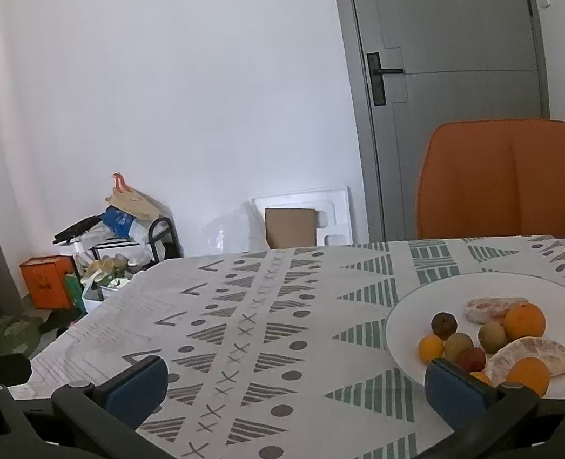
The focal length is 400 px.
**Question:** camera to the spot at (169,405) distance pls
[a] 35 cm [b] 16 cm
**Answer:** a

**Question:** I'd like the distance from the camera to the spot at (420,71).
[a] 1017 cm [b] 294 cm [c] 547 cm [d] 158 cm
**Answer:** d

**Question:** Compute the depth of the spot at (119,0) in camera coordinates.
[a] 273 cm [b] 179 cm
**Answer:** b

